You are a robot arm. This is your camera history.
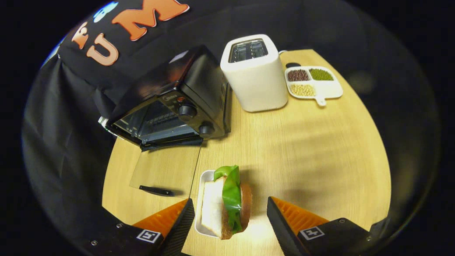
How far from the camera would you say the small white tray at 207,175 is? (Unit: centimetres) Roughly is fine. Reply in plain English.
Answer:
The range from the camera to the small white tray at 207,175 is 28 centimetres.
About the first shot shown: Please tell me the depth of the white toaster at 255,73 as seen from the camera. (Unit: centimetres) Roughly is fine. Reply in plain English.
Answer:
The white toaster at 255,73 sits 27 centimetres from the camera.
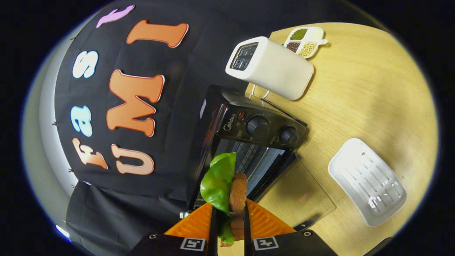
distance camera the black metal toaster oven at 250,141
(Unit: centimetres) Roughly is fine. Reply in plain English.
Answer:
The camera is separated from the black metal toaster oven at 250,141 by 23 centimetres.
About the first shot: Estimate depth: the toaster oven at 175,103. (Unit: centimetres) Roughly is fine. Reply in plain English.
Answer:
Relative to the camera, the toaster oven at 175,103 sits at a depth of 25 centimetres.
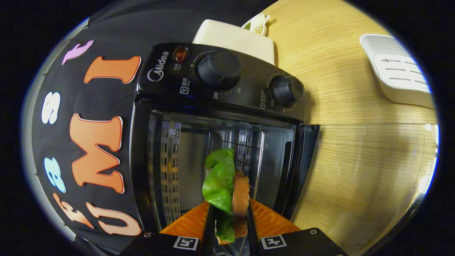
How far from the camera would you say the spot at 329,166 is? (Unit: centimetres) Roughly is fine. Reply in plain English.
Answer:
The depth of the spot at 329,166 is 14 centimetres.
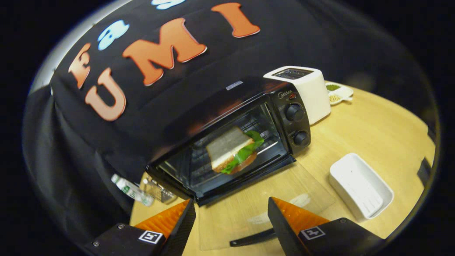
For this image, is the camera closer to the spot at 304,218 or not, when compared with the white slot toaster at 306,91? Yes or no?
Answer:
Yes.
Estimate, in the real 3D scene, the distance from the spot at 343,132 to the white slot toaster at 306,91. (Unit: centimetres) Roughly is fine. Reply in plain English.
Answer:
The white slot toaster at 306,91 lies at a distance from the spot at 343,132 of about 16 centimetres.
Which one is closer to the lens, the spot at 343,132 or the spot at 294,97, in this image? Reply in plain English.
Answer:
The nearer to the camera, of the spot at 343,132 and the spot at 294,97, is the spot at 294,97.
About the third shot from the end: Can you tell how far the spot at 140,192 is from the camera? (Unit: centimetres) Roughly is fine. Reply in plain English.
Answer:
The depth of the spot at 140,192 is 92 centimetres.
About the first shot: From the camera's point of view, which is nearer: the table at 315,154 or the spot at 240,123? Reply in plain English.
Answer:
Between the table at 315,154 and the spot at 240,123, the one closer to the camera is the table at 315,154.
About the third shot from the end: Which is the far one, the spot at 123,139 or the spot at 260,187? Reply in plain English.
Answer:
Looking at the spot at 123,139 and the spot at 260,187, the one further back is the spot at 123,139.
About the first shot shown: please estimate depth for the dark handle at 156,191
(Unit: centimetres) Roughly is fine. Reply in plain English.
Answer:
From the look of it, the dark handle at 156,191 is 29 centimetres from the camera.
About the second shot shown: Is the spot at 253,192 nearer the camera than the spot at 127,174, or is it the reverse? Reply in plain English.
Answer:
Between the spot at 253,192 and the spot at 127,174, the one that comes first in depth is the spot at 253,192.
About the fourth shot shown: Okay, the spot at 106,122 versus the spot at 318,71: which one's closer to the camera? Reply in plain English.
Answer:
The spot at 106,122 and the spot at 318,71 differ in depth, and the closer of them is the spot at 318,71.
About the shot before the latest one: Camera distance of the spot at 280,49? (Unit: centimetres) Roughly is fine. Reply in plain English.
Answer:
The z-distance from the camera to the spot at 280,49 is 26 centimetres.
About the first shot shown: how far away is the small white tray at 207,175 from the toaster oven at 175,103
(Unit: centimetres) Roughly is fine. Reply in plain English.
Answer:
The segment joining the toaster oven at 175,103 and the small white tray at 207,175 has a length of 18 centimetres.
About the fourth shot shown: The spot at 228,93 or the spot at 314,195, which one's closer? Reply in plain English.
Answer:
The nearer to the camera, of the spot at 314,195 and the spot at 228,93, is the spot at 314,195.
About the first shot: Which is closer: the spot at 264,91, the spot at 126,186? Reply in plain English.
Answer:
Of the two, the spot at 264,91 and the spot at 126,186, the one nearest the camera is the spot at 264,91.
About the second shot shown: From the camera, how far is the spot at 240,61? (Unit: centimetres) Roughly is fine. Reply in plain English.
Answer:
The distance between the lens and the spot at 240,61 is 33 centimetres.
